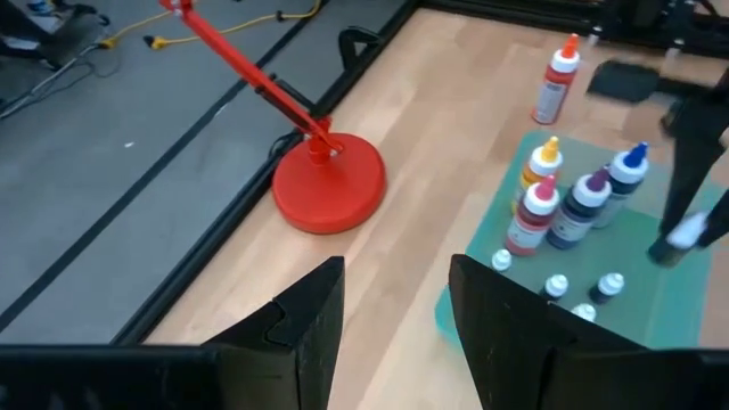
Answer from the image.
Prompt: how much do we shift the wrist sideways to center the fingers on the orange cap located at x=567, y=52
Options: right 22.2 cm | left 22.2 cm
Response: right 22.2 cm

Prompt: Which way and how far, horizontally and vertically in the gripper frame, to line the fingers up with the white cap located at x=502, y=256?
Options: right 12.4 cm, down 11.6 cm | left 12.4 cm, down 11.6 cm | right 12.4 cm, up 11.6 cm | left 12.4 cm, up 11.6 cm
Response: right 12.4 cm, down 11.6 cm

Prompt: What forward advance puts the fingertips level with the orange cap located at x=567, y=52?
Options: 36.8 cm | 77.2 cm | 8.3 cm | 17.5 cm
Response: 36.8 cm

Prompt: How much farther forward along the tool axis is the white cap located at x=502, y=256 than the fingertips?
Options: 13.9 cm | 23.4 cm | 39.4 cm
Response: 23.4 cm

